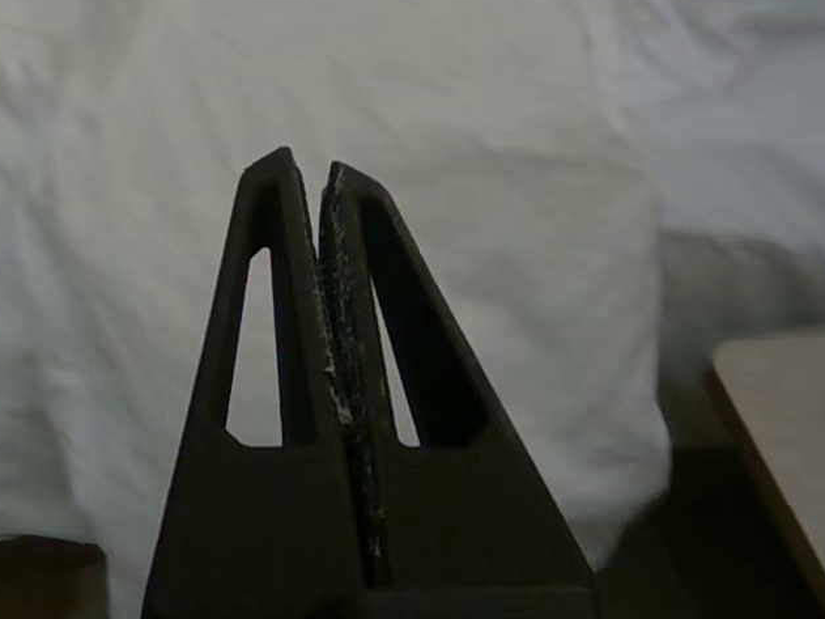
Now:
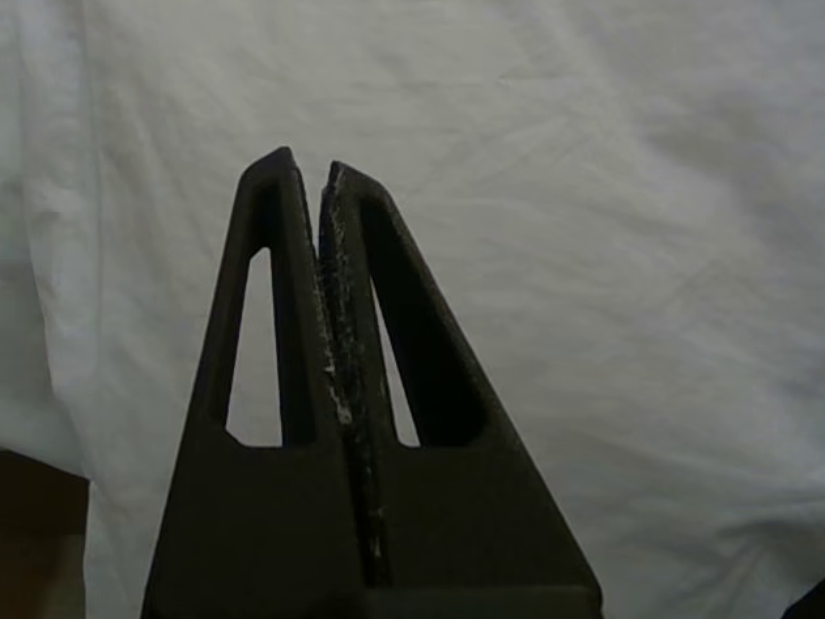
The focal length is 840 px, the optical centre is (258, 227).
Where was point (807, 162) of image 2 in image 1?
[550, 291]
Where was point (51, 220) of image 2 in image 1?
[60, 393]
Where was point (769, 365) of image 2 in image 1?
[542, 424]
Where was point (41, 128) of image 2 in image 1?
[44, 333]
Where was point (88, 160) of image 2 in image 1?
[80, 351]
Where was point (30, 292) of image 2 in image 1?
[46, 429]
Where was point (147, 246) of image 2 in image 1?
[127, 405]
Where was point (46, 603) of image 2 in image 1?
out of view
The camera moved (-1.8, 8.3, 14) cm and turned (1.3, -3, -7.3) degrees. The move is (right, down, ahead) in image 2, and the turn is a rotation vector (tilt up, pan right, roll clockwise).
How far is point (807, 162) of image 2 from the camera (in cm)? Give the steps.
Same point in image 1: (550, 291)
Lens distortion: small
Without the rotation = (550, 291) rotated by (-1.3, 3, 7.3) degrees = (589, 352)
Parallax in x = 589 - 807 = -218 px
Pixels from centre = 589 - 258 = 331 px
Depth = (focal length * move right - pixels from centre * move ahead) / parallax = (840 * (-1.8) - 331 * 14) / (-218) = (-1512 - 4634) / (-218) = -6146 / (-218) = 28.2 cm
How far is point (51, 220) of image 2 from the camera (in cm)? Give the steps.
Same point in image 1: (60, 393)
Lens distortion: small
Without the rotation = (60, 393) rotated by (-1.3, 3, 7.3) degrees = (85, 387)
Parallax in y = 387 - 220 = 167 px
Pixels from centre = 387 - 227 = 160 px
Depth = (focal length * move down - pixels from centre * move ahead) / parallax = (840 * 8.3 - 160 * 14) / 167 = (6972 - 2240) / 167 = 4732 / 167 = 28.3 cm
